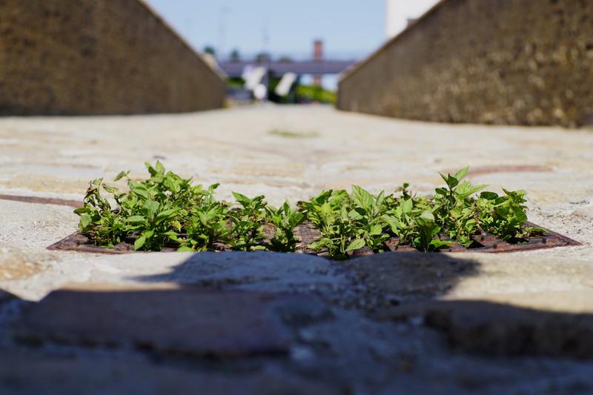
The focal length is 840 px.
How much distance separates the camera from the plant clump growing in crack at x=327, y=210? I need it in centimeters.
Roughly 73.0cm from the viewpoint.
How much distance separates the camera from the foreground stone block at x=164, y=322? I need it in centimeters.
Roughly 48.3cm from the viewpoint.
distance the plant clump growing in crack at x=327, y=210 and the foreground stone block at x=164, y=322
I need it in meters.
Just about 0.274m.
